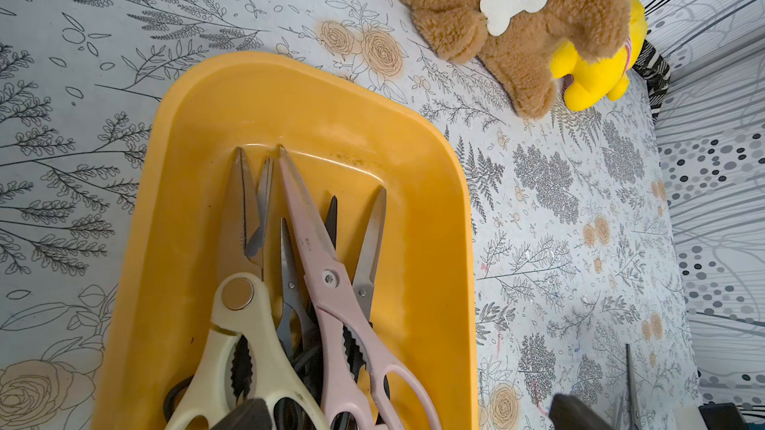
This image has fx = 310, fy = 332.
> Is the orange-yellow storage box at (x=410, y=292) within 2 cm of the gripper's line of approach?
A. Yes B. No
B
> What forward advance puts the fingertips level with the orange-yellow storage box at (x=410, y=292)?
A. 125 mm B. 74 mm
A
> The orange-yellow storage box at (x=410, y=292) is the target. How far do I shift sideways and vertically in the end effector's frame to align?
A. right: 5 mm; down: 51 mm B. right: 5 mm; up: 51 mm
A
